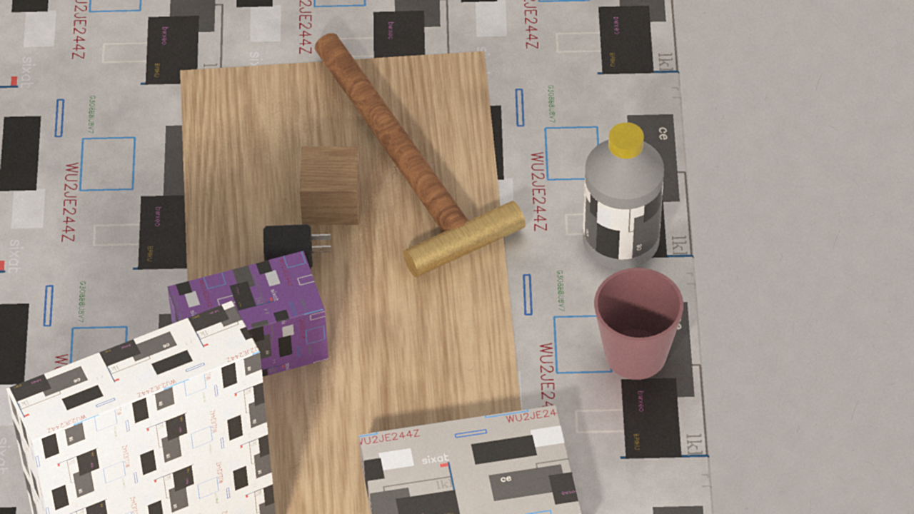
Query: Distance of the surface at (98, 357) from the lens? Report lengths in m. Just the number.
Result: 2.64
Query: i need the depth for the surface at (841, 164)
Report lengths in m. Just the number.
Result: 4.26
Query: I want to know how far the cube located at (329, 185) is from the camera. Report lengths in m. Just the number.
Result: 3.03
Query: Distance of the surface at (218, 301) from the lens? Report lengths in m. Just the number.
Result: 2.93
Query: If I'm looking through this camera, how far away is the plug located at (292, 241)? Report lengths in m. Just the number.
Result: 3.02
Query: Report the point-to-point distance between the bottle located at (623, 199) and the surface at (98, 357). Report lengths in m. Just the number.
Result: 0.54
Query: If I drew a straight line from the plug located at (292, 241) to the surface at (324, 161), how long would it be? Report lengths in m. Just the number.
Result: 0.08
